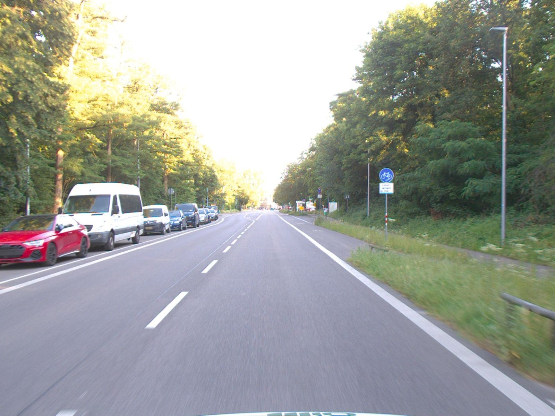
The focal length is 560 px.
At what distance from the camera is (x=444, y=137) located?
105ft

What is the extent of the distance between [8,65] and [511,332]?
21364mm

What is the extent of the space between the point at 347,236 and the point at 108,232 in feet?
41.5

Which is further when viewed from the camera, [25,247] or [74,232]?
[74,232]

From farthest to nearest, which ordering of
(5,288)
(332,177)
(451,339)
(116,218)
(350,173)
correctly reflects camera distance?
(332,177)
(350,173)
(116,218)
(5,288)
(451,339)

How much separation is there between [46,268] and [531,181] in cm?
2318

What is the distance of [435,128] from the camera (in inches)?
1328

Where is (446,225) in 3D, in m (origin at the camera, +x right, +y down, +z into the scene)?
(9.34, 0.92, 30.89)

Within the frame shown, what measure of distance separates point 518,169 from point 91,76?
33.3m

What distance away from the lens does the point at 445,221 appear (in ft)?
103

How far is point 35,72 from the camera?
22688 mm

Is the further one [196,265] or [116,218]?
[116,218]

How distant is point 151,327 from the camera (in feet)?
22.2

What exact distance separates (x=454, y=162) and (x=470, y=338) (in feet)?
86.9

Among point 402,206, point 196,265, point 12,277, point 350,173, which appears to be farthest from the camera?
point 350,173

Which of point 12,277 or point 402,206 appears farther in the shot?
point 402,206

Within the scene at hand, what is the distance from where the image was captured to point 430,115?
123ft

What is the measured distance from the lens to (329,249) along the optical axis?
66.0 feet

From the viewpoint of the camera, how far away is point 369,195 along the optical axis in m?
52.1

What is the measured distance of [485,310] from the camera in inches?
276

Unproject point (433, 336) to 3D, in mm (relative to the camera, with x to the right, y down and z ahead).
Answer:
(1836, 1444, 6589)

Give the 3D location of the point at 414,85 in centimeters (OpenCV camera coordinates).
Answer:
(992, -845, 4048)

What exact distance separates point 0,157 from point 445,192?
78.9ft
